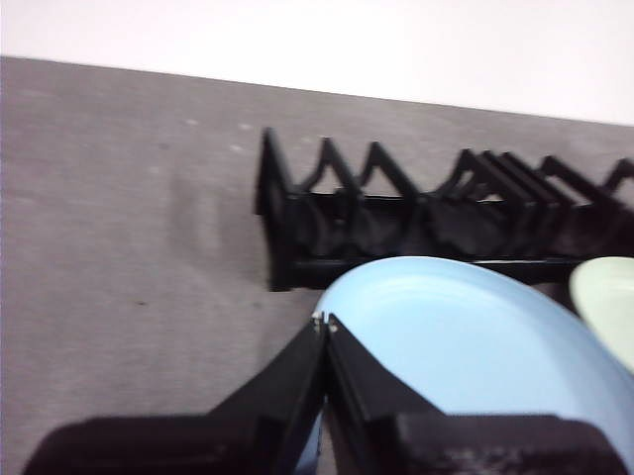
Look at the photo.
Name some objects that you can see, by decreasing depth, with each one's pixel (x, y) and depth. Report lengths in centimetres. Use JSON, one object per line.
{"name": "black dish rack", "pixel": [499, 213], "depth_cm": 40.9}
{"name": "light green plate", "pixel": [601, 289], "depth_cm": 38.0}

